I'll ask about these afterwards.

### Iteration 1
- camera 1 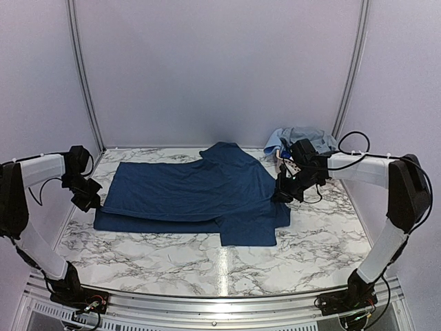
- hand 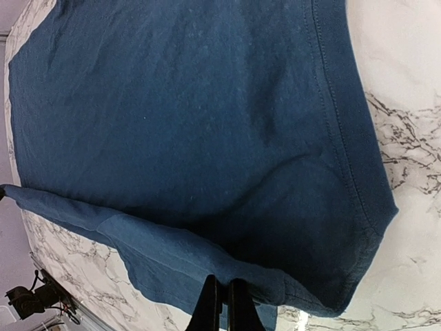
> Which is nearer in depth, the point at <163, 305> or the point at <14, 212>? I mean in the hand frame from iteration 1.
the point at <163, 305>
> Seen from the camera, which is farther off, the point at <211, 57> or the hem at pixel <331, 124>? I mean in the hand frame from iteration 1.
the point at <211, 57>

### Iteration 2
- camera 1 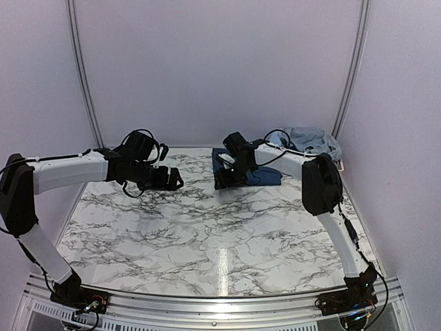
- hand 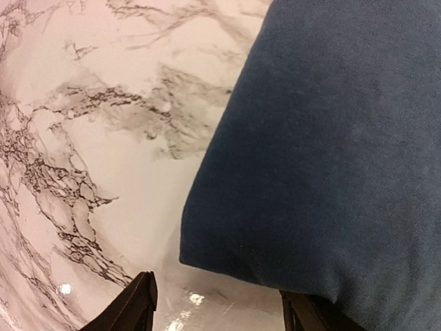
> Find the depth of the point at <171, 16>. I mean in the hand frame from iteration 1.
16.6 centimeters
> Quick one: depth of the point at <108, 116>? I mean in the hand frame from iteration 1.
22.2 centimeters
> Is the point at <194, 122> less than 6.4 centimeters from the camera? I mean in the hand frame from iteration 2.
nope
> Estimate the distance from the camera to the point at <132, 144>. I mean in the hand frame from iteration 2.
11.3 centimeters
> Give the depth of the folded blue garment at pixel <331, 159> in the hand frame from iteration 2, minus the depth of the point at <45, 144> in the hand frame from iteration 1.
-24.7 centimeters
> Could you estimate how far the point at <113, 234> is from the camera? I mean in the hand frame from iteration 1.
23.2 centimeters
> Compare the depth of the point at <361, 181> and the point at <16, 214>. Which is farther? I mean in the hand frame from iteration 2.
the point at <16, 214>
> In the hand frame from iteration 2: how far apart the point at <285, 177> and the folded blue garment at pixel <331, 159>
1.8 centimeters
